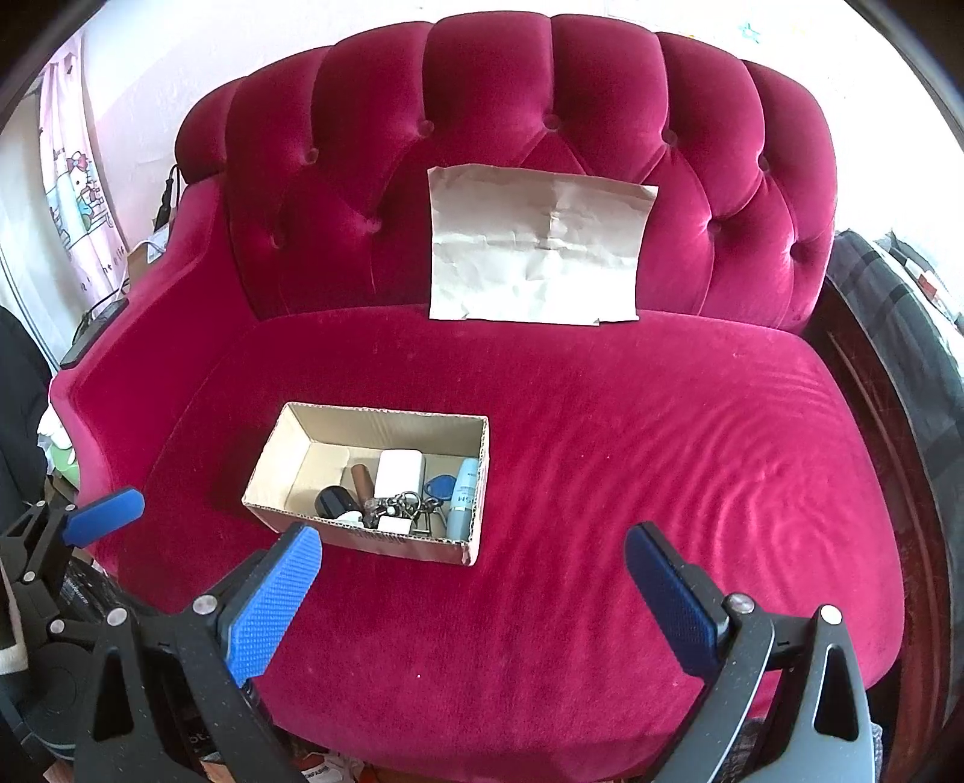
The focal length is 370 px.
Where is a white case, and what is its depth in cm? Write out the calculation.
Position in the image: (398, 473)
Edge pixels: (376, 474), (422, 474)
Size in pixels = 422 − 376 = 46 px
Physical size ≈ 4.4 cm
Distance from the camera = focal length × physical size / size in pixels = 370 × 4.4 / 46 = 35.4 cm
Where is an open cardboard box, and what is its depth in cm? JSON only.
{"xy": [284, 482], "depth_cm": 34.0}
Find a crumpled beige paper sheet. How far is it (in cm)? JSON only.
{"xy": [534, 247], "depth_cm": 48.3}
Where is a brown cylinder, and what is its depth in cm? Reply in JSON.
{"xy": [362, 479], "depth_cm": 34.7}
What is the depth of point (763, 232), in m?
0.401
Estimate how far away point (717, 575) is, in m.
0.274
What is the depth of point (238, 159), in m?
0.422
